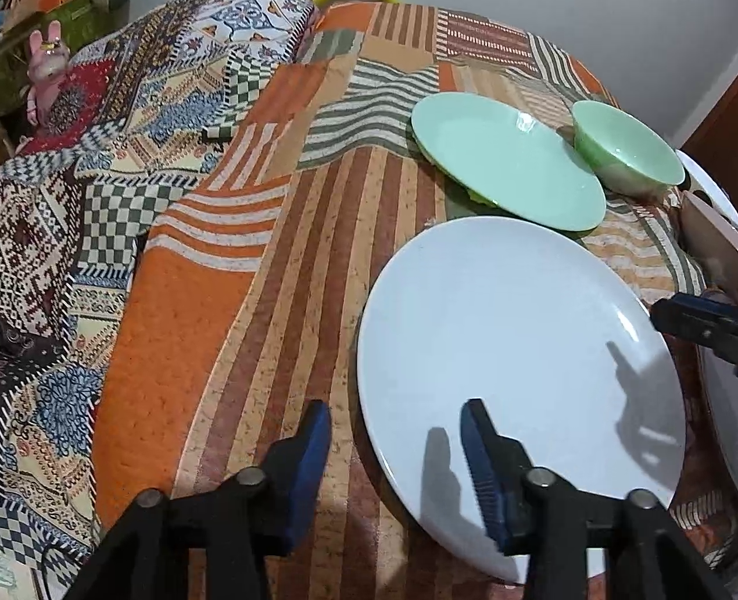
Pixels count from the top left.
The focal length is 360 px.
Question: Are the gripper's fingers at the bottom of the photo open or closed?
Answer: Open.

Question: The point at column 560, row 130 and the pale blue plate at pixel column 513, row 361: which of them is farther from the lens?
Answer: the point at column 560, row 130

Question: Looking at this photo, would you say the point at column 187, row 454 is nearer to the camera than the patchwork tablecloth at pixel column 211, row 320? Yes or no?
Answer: yes

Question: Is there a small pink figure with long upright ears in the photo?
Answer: Yes, at the upper left.

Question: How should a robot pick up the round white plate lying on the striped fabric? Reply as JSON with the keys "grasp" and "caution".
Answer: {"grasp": "pinch the rim with one finger above and one below the edge", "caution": "keep it level and grip firmly, since the glossy surface may slip"}

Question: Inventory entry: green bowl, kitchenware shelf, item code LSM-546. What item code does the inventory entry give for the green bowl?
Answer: LSM-546

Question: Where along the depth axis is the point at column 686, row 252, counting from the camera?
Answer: 0.238 m

